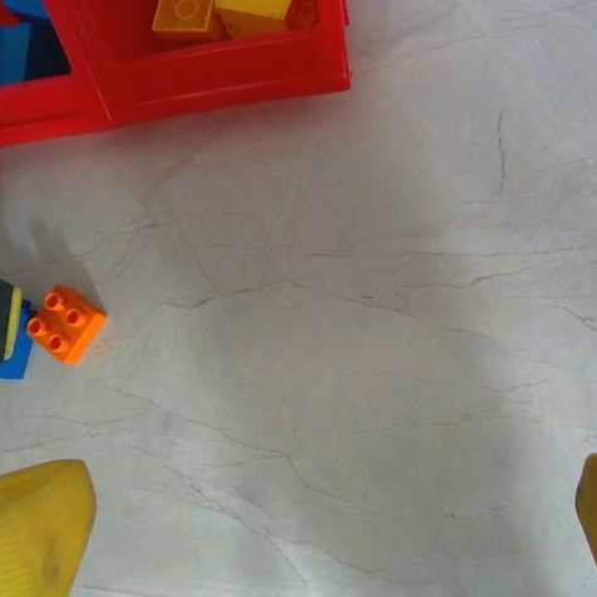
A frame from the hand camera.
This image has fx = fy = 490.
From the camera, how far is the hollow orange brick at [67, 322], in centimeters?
approx. 25.2 cm
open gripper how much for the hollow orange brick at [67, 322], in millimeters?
approx. 32 mm
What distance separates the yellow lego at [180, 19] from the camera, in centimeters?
approx. 26.0 cm
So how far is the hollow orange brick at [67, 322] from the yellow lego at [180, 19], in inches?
approx. 6.8 in
